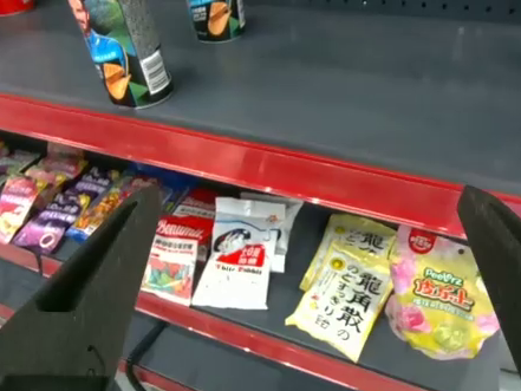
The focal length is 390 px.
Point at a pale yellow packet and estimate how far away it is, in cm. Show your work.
Location: (338, 311)
Edges: (316, 280), (378, 314)
Span in pixels = √((378 − 316)² + (314 − 280)²) = 71 px
Real span ≈ 11.8 cm
Distance from the camera = focal length × real span ÷ span in pixels = 390 × 11.8 ÷ 71 = 64.8 cm
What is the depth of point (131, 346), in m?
1.072
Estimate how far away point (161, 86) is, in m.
0.372
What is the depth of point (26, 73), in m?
0.453
